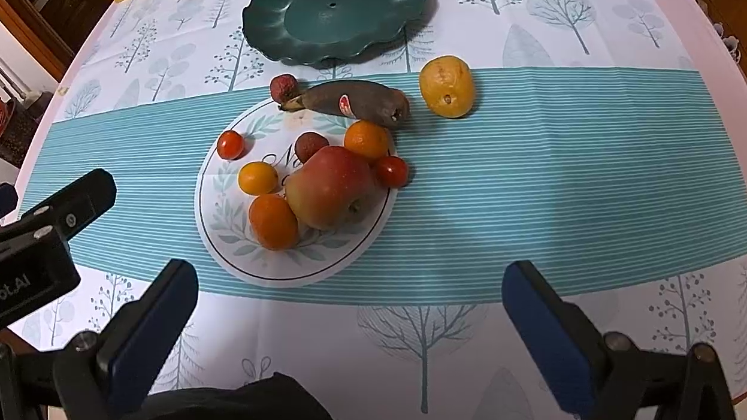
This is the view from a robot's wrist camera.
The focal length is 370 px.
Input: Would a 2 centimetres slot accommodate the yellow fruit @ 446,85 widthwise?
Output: nope
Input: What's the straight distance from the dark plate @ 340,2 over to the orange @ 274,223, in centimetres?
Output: 30.6 centimetres
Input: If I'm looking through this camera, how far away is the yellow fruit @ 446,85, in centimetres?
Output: 30.0 centimetres
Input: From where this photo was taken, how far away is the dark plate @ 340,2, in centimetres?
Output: 44.5 centimetres
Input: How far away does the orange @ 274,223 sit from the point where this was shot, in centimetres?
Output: 27.8 centimetres
